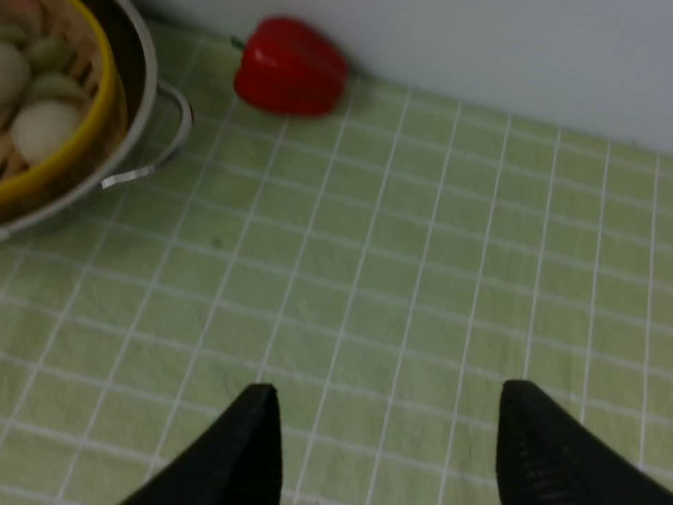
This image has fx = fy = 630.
Find the distance between the surface at (x=41, y=93) and the camera.
46.6 cm.

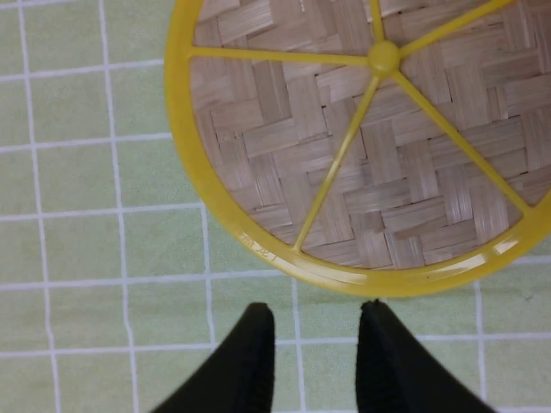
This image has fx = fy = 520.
Find the distance between the surface at (x=501, y=109) and the camera.
23.0 cm.

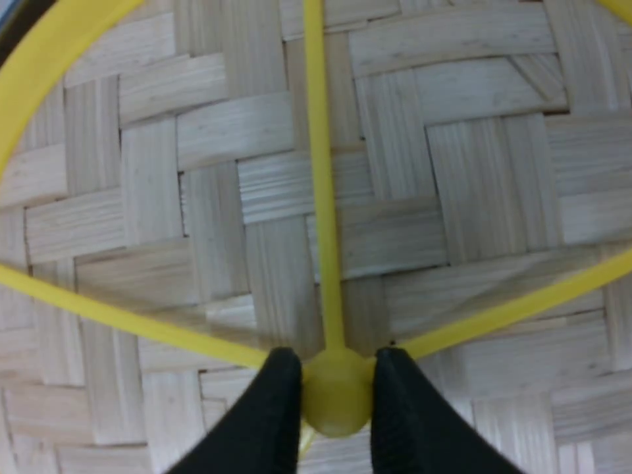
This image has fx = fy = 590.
Find the distance between the surface at (x=101, y=137) and the camera.
13.3 cm.

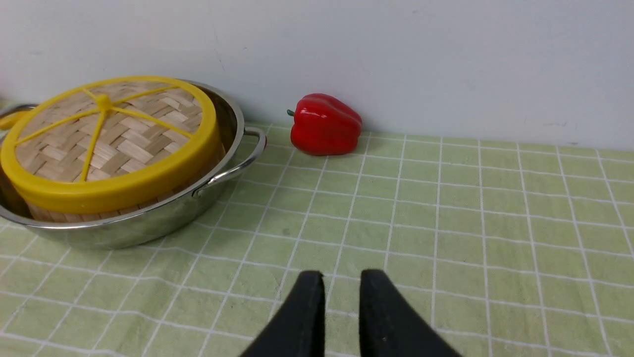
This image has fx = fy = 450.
Find the distance between the surface at (x=493, y=82) and the camera.
54.0 cm.

